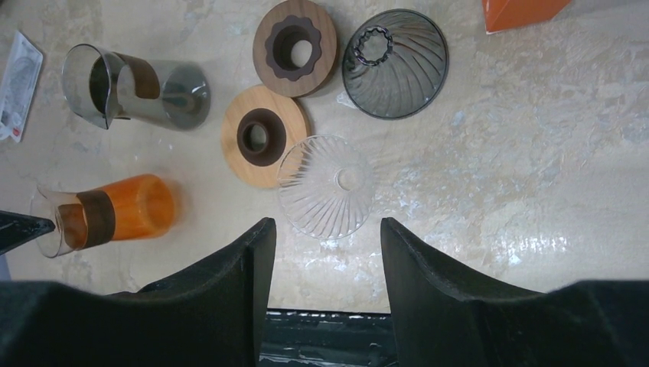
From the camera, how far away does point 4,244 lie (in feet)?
1.114

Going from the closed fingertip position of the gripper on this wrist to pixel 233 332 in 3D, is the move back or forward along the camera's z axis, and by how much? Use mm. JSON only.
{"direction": "back", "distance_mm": 66}

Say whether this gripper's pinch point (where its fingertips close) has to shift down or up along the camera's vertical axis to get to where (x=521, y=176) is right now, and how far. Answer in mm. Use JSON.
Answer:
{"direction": "up", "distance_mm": 27}

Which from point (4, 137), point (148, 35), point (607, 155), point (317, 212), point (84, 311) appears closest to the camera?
point (84, 311)

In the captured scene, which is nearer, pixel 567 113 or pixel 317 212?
pixel 567 113

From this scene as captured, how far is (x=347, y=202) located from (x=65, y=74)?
321 millimetres

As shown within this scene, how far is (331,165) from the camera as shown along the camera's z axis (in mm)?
381

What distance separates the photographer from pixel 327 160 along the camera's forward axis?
382mm

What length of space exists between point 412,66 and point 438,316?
0.994 ft

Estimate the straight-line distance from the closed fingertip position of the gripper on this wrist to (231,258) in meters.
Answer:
0.061

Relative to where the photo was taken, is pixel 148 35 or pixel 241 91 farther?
pixel 148 35

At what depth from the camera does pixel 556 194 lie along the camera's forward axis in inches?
11.99

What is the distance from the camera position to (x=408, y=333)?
96mm

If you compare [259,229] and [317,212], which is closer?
[259,229]

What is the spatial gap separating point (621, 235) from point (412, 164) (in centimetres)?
19.3

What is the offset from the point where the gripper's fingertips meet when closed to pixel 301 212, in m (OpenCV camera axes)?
(-0.033, 0.014, 0.253)

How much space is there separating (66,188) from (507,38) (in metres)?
0.679

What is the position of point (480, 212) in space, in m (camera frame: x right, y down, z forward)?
(0.149, 0.024, 0.331)

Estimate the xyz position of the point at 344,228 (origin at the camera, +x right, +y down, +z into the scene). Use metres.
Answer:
(0.015, 0.045, 0.385)

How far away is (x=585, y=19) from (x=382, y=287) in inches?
12.49

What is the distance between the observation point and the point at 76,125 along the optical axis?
529 mm

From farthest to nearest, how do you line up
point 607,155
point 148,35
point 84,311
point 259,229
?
point 148,35 → point 607,155 → point 259,229 → point 84,311

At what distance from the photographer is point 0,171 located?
0.621m

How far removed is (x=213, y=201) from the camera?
0.448 meters

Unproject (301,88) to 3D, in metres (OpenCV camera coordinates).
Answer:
(-0.031, -0.107, 0.353)

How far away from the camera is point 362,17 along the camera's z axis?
34.7 centimetres

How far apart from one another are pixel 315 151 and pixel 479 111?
17.6 cm
